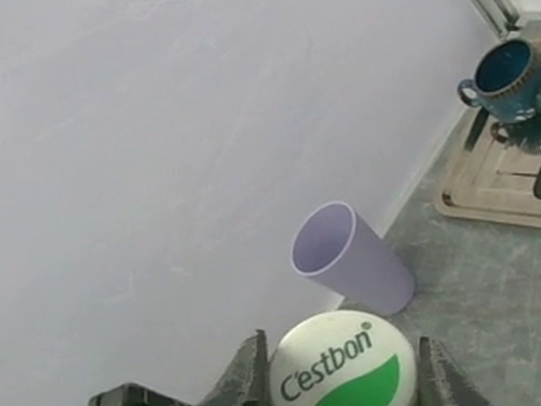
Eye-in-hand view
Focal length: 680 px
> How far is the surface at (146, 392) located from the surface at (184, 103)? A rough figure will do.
Around 538 millimeters.
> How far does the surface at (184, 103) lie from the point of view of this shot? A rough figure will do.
Estimated at 744 millimeters.
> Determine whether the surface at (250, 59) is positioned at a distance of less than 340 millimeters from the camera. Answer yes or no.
no
